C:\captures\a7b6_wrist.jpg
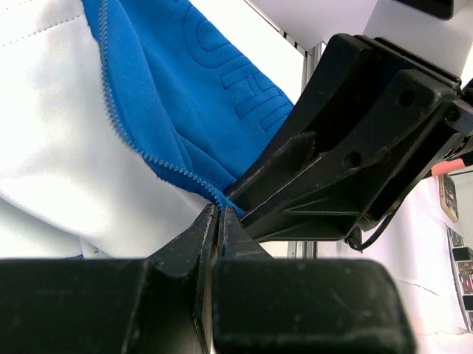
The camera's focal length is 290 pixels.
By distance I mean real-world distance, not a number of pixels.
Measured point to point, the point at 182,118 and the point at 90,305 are 25 cm apart.
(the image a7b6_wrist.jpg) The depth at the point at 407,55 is 14 cm.
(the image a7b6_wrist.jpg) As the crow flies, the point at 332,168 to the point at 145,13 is 26 cm.
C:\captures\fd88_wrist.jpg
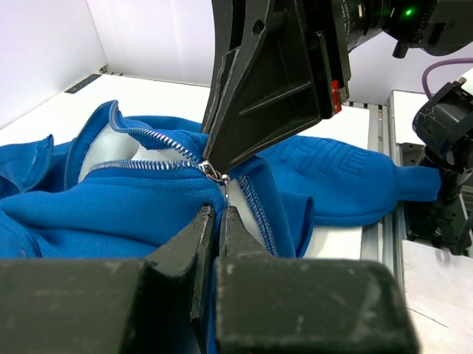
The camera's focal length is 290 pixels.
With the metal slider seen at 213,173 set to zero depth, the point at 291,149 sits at 32 cm.
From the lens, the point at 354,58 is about 61 cm away.
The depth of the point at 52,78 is 68 cm.
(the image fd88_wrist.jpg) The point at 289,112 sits 18 cm from the camera.
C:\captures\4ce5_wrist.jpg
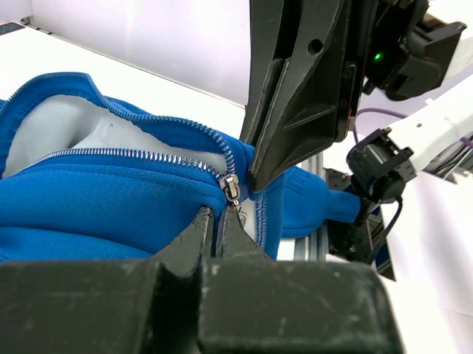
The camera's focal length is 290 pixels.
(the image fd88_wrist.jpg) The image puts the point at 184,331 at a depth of 7 cm.
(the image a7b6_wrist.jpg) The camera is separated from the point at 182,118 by 27 cm.
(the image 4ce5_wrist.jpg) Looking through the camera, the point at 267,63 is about 16 cm away.
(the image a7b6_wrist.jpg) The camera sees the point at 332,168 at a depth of 14 cm.
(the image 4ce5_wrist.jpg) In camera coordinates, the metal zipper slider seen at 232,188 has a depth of 14 cm.
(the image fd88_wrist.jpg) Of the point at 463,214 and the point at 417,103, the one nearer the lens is the point at 463,214.
